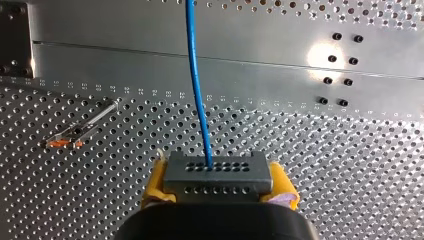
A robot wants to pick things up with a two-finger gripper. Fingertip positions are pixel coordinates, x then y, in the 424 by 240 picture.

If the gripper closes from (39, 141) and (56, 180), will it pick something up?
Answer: No

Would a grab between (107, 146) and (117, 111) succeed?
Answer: No

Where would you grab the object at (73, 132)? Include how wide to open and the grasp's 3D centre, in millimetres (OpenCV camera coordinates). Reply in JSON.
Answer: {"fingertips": [[39, 131], [110, 138]], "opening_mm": 72, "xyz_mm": [-143, 7, 313]}

